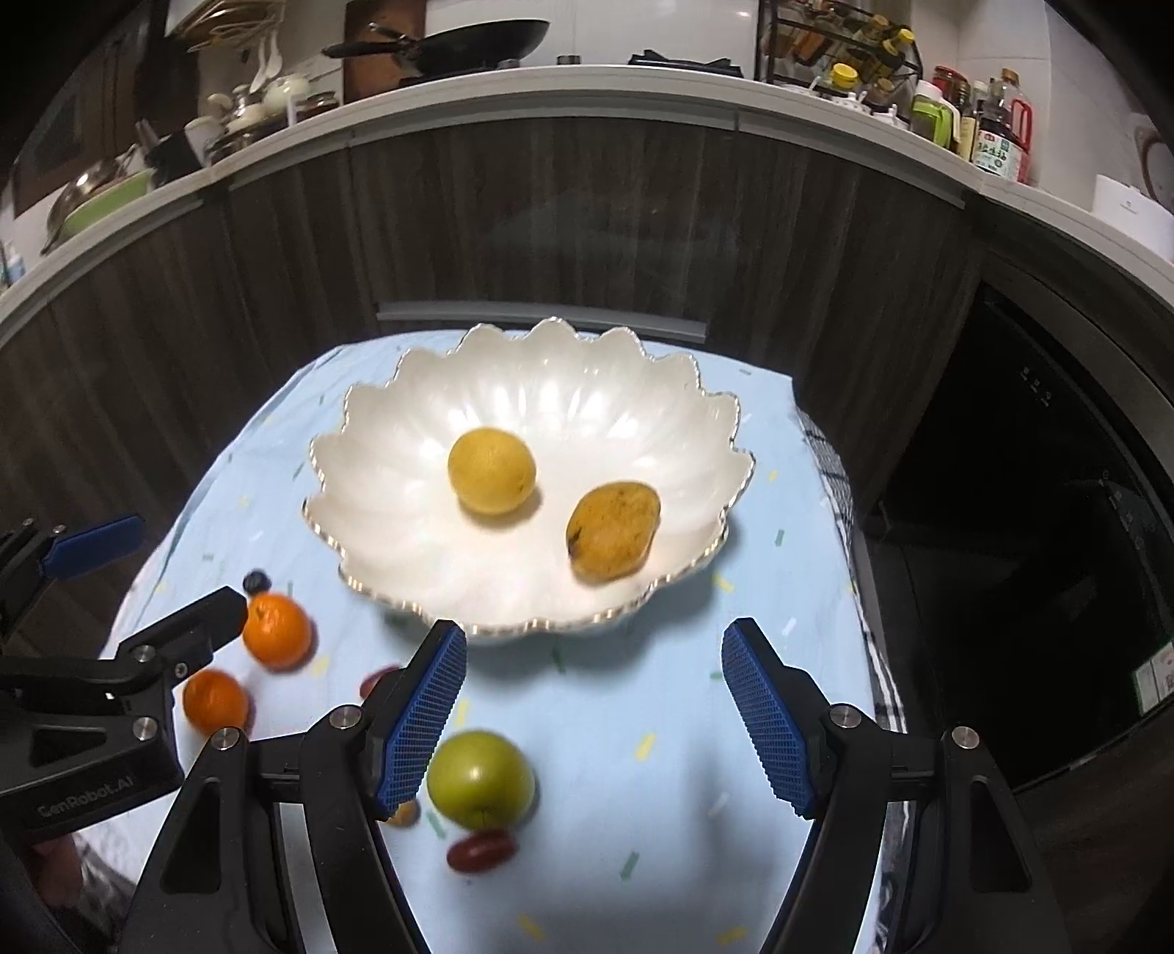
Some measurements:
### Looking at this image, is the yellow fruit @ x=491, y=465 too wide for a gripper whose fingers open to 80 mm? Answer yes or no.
no

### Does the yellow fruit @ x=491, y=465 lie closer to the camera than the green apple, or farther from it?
farther

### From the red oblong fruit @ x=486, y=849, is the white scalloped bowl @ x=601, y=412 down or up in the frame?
up

